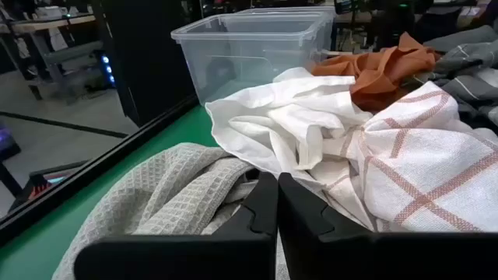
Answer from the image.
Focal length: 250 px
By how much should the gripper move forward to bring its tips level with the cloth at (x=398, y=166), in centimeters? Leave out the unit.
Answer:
6.2
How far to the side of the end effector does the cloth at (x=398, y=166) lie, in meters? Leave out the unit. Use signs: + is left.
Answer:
-0.092
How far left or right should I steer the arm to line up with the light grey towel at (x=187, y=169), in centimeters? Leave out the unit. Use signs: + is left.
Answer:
6.5
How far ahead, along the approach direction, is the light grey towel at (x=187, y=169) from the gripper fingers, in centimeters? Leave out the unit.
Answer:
10.0
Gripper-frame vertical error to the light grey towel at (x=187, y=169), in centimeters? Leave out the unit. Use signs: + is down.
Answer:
4.1
